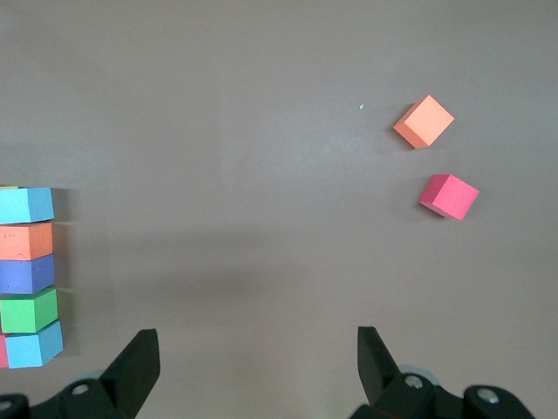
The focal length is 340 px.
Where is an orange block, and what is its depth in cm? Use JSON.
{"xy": [425, 121], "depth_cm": 56.7}
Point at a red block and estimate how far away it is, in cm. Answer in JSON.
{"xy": [448, 195], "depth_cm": 58.5}
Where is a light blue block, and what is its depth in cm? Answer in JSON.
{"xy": [23, 204], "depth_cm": 57.2}
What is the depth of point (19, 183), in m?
0.634
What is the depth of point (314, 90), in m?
0.622
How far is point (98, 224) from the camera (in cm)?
64.3
